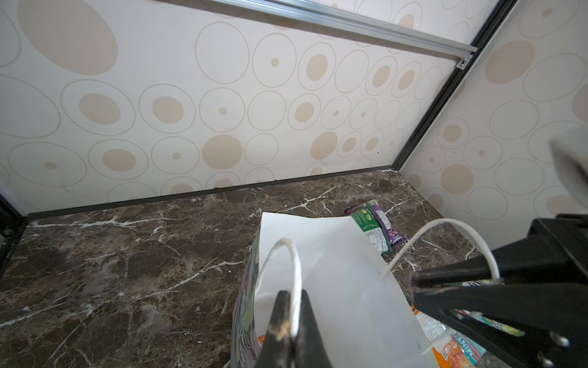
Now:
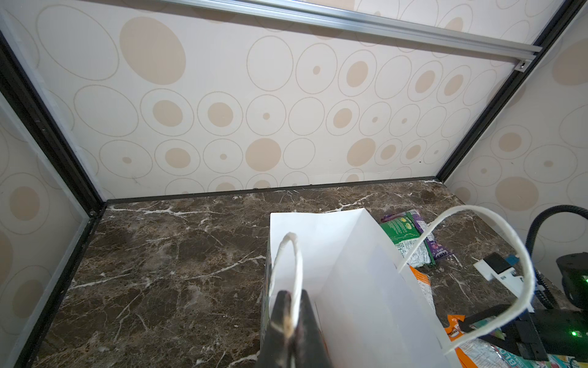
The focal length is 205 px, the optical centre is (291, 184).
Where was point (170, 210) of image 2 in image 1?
[114, 220]
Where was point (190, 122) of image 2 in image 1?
[132, 119]
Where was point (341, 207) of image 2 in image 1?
[306, 202]
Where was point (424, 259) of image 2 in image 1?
[383, 248]
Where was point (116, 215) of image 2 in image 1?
[41, 232]
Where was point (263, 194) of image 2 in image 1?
[224, 194]
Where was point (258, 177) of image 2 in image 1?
[219, 176]
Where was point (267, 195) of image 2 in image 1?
[229, 194]
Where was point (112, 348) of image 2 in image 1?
out of view
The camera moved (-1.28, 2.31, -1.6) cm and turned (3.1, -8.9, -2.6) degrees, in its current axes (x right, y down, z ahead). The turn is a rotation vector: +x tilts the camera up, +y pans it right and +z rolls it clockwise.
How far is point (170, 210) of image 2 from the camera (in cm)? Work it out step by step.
Match in image 1: (114, 220)
Lens distortion: small
Without the rotation = (114, 220) rotated by (-3.1, 8.9, 2.6) degrees = (161, 220)
Parallax in y = 220 - 210 = 10 px
Pixels from centre = 220 - 184 = 36 px
Depth = (focal length * move down - pixels from centre * move ahead) / parallax = (205 * 2.31 - 36 * (-1.6)) / 10 = (473.55 - (-57.6)) / 10 = 531.15 / 10 = 53.1 cm
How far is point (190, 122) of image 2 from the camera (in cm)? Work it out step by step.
Match in image 1: (132, 119)
Lens distortion: small
Without the rotation = (132, 119) rotated by (-3.1, 8.9, 2.6) degrees = (182, 131)
Parallax in y = 131 - 122 = 9 px, too small to triangulate
Depth by eye ~ 48.5 cm
